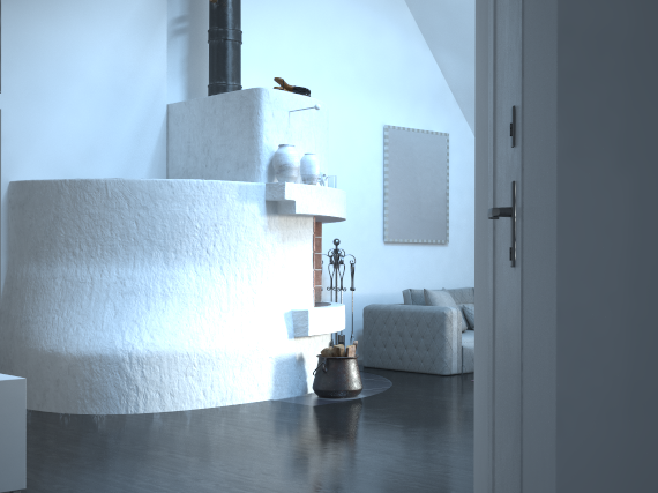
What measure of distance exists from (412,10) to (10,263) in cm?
516

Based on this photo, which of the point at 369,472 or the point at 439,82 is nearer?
the point at 369,472

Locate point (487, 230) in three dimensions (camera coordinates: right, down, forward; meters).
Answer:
(0.55, -0.06, 3.51)

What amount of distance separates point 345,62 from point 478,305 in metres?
6.55

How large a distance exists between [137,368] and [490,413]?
3.98 m

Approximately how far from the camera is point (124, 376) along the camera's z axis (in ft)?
22.3

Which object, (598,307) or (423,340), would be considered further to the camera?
(423,340)

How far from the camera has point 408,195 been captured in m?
10.6

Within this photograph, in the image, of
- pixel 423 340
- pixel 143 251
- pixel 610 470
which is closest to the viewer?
pixel 610 470

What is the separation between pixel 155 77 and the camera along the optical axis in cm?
841

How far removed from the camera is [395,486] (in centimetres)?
454

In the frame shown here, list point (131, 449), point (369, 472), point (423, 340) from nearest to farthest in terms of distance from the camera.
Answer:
point (369, 472)
point (131, 449)
point (423, 340)

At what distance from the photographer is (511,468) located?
2.66 m

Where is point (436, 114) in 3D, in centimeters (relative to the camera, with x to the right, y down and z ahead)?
(116, -141, 1096)

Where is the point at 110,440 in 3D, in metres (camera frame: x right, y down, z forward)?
(-1.23, 1.09, 5.77)

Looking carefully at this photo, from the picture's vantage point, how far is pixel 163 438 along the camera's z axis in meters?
5.84

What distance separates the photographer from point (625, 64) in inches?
69.1

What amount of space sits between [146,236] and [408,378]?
113 inches

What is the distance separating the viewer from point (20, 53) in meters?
7.63

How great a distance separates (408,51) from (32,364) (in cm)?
543

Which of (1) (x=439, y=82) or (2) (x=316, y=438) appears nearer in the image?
(2) (x=316, y=438)

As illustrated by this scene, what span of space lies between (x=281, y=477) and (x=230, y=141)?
3.66 metres

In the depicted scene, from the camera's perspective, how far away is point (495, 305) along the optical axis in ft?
10.4
